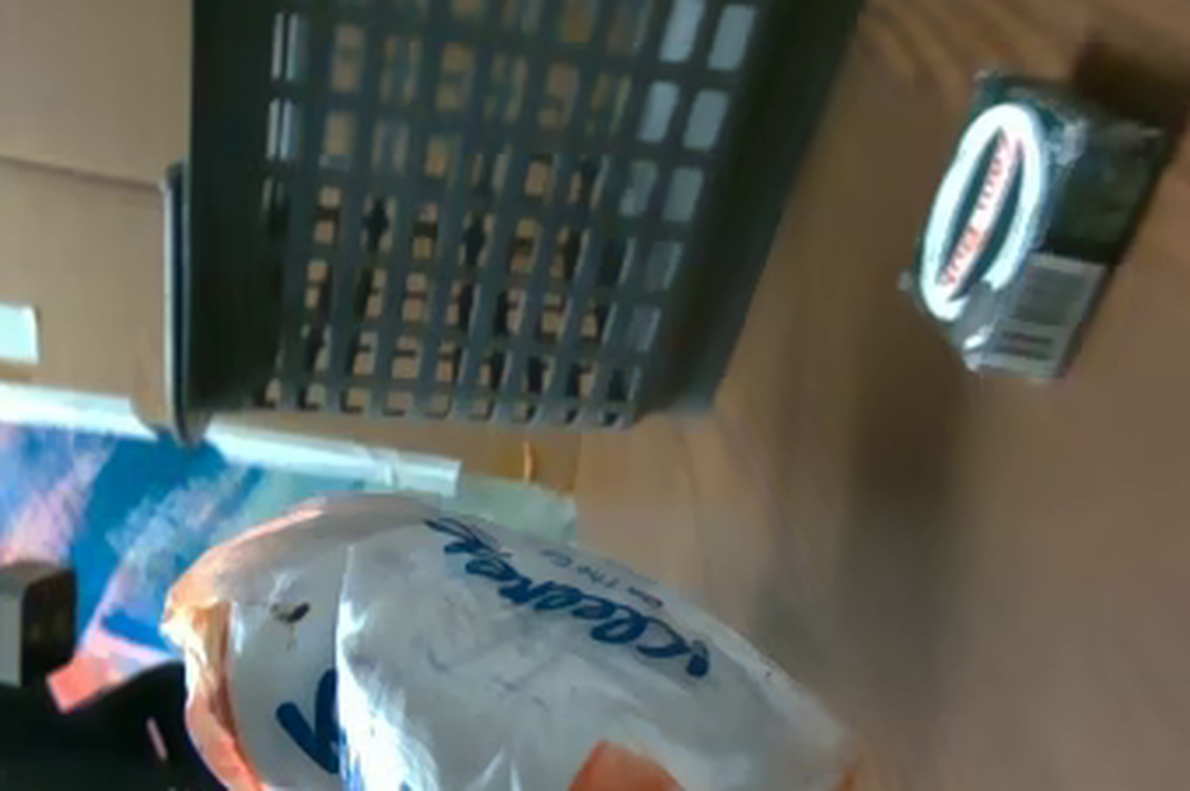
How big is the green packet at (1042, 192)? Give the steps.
Actual span ≈ 6.5 cm
Edge pixels: (970, 363), (1082, 99)
Span in pixels = √((1082 - 970)² + (363 - 99)²) = 287 px
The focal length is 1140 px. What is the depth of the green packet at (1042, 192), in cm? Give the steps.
Depth = focal length × actual span / span in pixels = 1140 × 6.5 / 287 = 25.8 cm
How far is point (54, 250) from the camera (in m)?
0.908
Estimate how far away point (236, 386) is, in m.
0.566
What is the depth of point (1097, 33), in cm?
29.4
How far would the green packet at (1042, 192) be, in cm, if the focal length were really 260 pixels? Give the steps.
Depth = focal length × actual span / span in pixels = 260 × 6.5 / 287 = 5.9 cm
